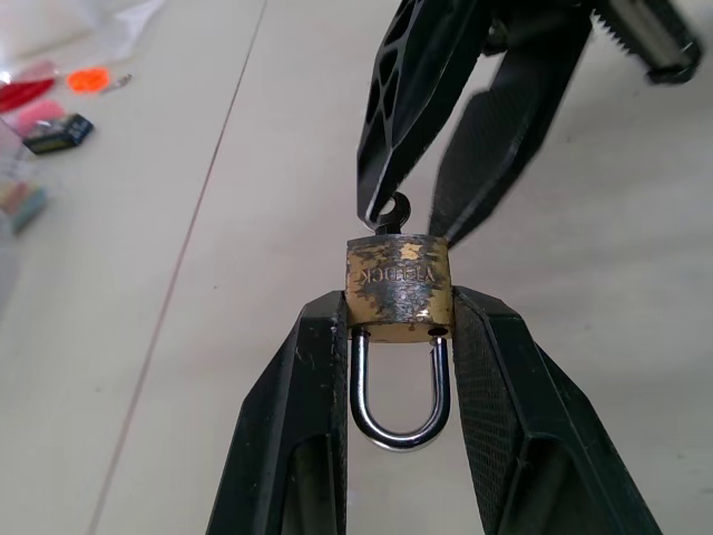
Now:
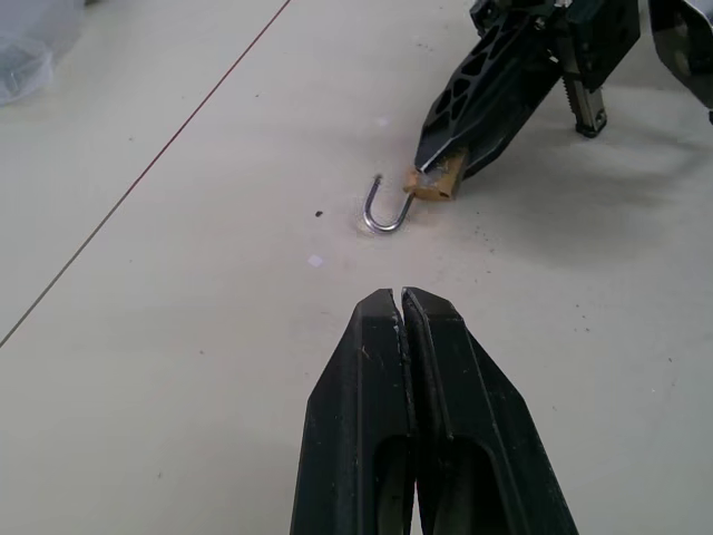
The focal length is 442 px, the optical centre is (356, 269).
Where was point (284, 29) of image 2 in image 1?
[219, 190]
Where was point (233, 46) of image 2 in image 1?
[174, 229]
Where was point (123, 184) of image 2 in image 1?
[106, 453]
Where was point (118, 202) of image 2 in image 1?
[107, 479]
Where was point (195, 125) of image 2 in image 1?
[162, 345]
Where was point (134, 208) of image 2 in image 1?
[126, 484]
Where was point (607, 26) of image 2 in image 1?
moved
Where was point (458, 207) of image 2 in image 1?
hidden
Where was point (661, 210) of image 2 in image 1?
[711, 270]
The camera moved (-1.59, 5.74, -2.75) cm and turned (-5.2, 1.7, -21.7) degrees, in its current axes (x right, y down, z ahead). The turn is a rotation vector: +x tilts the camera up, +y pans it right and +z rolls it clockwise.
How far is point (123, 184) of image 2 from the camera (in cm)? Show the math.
Match in image 1: (106, 453)
Lens distortion: small
Without the rotation = (106, 453) rotated by (5.2, -1.7, 21.7) degrees = (52, 306)
Disparity in y = 306 - 184 = 122 px
Pixels from centre = 306 - 269 = 37 px
Depth = (focal length · move down - pixels from centre · move ahead) / disparity = (442 · 5.74 - 37 · (-2.75)) / 122 = (2537.08 - (-101.75)) / 122 = 2638.83 / 122 = 21.6 cm
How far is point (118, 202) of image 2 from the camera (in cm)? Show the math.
Match in image 1: (107, 479)
Lens distortion: small
Without the rotation = (107, 479) rotated by (5.2, -1.7, 21.7) degrees = (44, 330)
Disparity in y = 330 - 202 = 128 px
Pixels from centre = 330 - 269 = 61 px
Depth = (focal length · move down - pixels from centre · move ahead) / disparity = (442 · 5.74 - 61 · (-2.75)) / 128 = (2537.08 - (-167.75)) / 128 = 2704.83 / 128 = 21.1 cm
